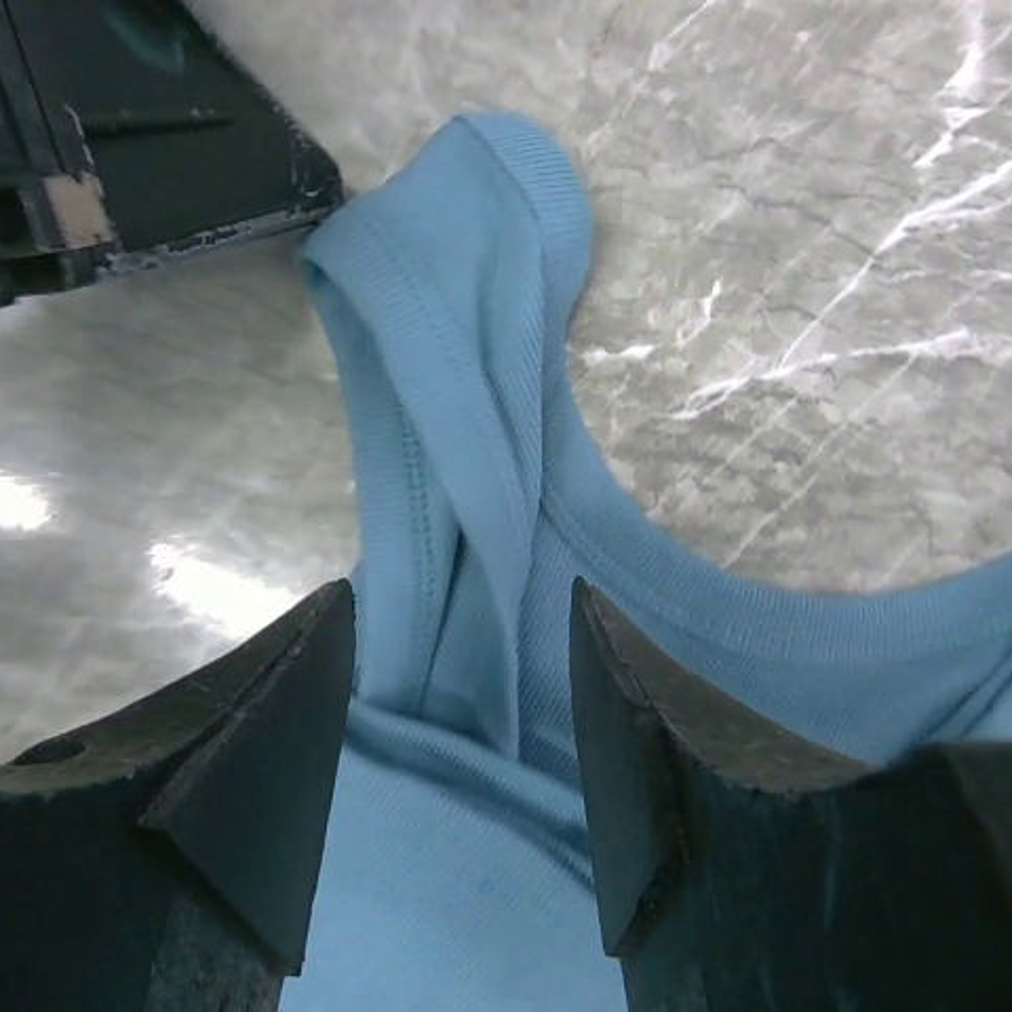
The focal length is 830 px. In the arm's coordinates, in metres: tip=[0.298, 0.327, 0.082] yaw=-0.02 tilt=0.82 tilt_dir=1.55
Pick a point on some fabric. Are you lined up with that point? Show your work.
Fabric: at (454, 905)
Where the gripper would land if lowered straight down: (467, 561)
Error right in the picture ≈ -0.004 m
Error up in the picture ≈ -0.085 m
Picture right, in the arm's axes = (cos(yaw), sin(yaw)) = (cos(-0.02), sin(-0.02)) = (1.000, -0.020)
Picture up, in the arm's axes = (-sin(yaw), cos(yaw)) = (0.020, 1.000)
Move = error right × picture right + error up × picture up = -0.004 × (1.000, -0.020) + (-0.085) × (0.020, 1.000) = (-0.006, -0.085) m
Target = tip + move = (0.298, 0.327) + (-0.006, -0.085) = (0.292, 0.242) m
Length of the move = √((-0.006)² + (-0.085)²) = 0.085 m
Lined up (within 0.02 m)? 0.085 ≥ 0.02, so no
